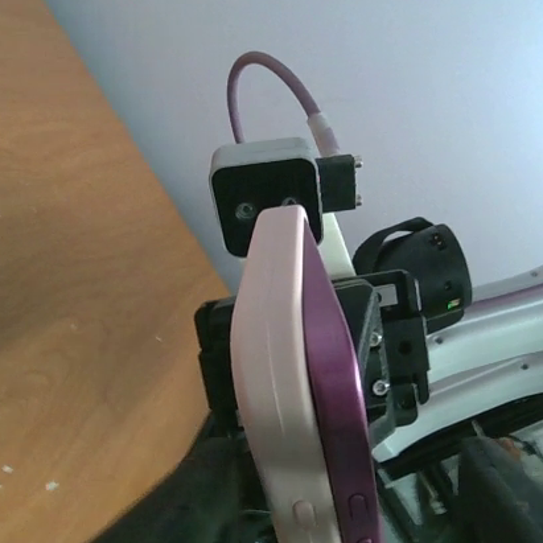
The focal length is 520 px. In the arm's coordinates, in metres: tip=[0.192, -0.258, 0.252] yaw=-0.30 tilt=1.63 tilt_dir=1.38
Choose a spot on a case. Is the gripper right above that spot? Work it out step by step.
Case: at (276, 360)
Where the gripper would land: left of the image
Error right in the image ≈ -0.029 m (measured in the arm's xy plane; from this camera angle, the point appears right of the landing spot)
Error up in the image ≈ -0.009 m
Image right, in the arm's axes = (cos(yaw), sin(yaw)) = (cos(-0.30), sin(-0.30)) = (0.955, -0.296)
Image up, in the arm's axes = (-sin(yaw), cos(yaw)) = (0.296, 0.955)
Move = error right · image right + error up · image up = -0.029 · (0.955, -0.296) + (-0.009) · (0.296, 0.955) = (-0.030, 0.000) m
New position = tip + move = (0.192, -0.258) + (-0.030, 0.000) = (0.162, -0.258) m
Distance to move = √((-0.030)² + 0.000²) = 0.030 m
Lined up (within 0.02 m)? 0.030 ≥ 0.02, so no
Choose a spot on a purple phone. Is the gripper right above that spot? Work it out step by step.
Purple phone: at (348, 399)
Where the gripper would land: left of the image
Error right in the image ≈ -0.018 m (measured in the arm's xy plane; from this camera angle, the point appears right of the landing spot)
Error up in the image ≈ -0.010 m
Image right, in the arm's axes = (cos(yaw), sin(yaw)) = (cos(-0.30), sin(-0.30)) = (0.955, -0.296)
Image up, in the arm's axes = (-sin(yaw), cos(yaw)) = (0.296, 0.955)
Move = error right · image right + error up · image up = -0.018 · (0.955, -0.296) + (-0.010) · (0.296, 0.955) = (-0.020, -0.004) m
New position = tip + move = (0.192, -0.258) + (-0.020, -0.004) = (0.172, -0.262) m
Distance to move = √((-0.020)² + (-0.004)²) = 0.02040 m
Lined up (within 0.02 m)? 0.02040 ≥ 0.02, so no
